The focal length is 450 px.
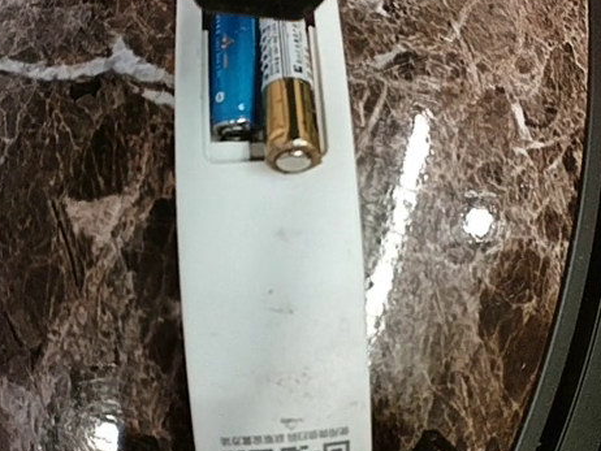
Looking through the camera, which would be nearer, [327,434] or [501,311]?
[327,434]

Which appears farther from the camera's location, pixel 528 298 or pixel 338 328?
pixel 528 298

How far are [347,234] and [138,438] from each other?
0.228 feet

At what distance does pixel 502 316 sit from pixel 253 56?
90 millimetres

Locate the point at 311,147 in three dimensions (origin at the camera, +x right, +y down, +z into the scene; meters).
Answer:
(0.002, -0.014, 0.079)

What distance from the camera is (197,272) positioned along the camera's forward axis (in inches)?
3.13

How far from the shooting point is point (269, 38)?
0.274 ft

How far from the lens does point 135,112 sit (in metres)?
0.101

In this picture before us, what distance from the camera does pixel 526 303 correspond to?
4.40 inches

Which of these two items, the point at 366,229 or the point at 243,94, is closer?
the point at 243,94

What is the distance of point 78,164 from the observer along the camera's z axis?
0.322 ft

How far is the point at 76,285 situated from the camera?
96 millimetres

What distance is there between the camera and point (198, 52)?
0.282 ft

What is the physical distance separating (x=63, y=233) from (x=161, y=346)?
3.6 centimetres

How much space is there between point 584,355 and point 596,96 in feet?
0.274

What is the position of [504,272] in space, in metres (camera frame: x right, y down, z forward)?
(0.055, 0.013, 0.112)

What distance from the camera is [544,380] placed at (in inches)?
4.36

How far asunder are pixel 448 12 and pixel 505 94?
0.096ft

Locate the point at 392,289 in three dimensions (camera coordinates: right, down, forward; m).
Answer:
(0.022, 0.015, 0.106)

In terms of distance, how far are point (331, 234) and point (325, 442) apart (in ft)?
0.133

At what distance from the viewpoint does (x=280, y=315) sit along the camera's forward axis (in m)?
0.080
